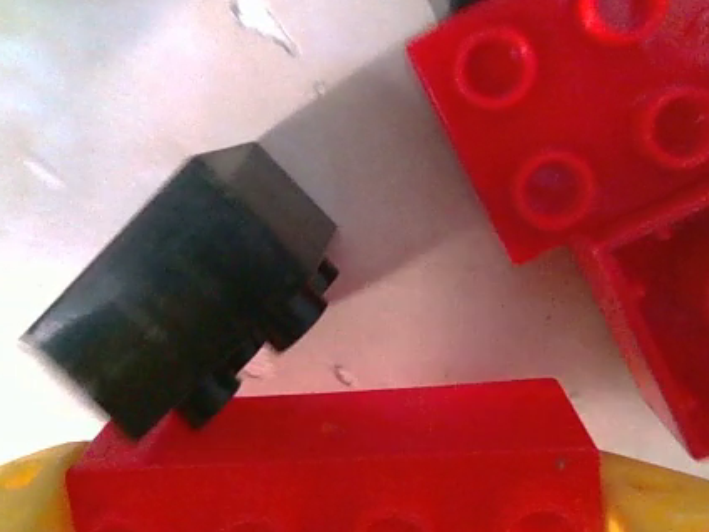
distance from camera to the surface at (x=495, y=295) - 10.5 cm.
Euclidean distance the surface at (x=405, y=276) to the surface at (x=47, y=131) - 6.2 cm.
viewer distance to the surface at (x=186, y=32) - 9.8 cm.
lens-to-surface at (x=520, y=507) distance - 7.8 cm.
